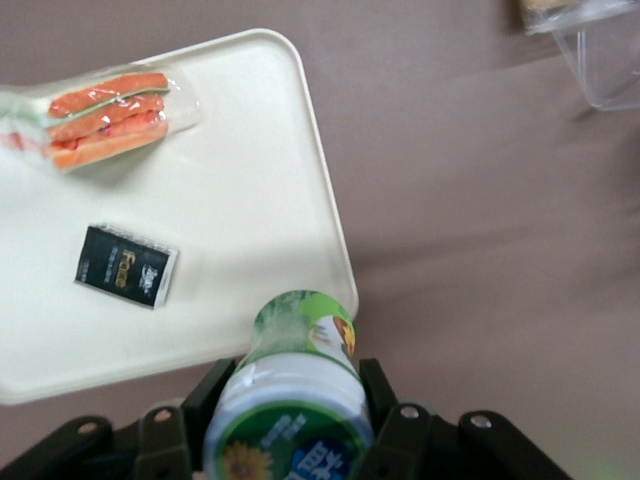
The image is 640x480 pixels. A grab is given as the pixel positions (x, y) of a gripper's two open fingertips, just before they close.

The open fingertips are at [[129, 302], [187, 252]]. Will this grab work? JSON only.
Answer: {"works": true}

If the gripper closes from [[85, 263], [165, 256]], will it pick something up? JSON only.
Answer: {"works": false, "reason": "finger_hits_object"}

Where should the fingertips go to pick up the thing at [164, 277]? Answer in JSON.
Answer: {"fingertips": [[116, 305], [150, 218]]}

